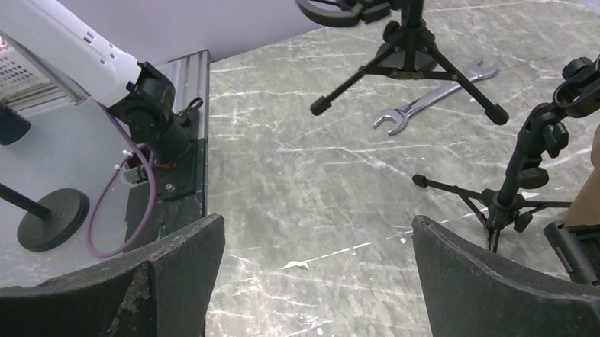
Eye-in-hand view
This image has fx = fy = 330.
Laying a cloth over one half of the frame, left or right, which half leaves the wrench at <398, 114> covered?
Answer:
right
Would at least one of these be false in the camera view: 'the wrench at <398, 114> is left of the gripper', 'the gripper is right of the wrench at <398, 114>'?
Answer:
yes
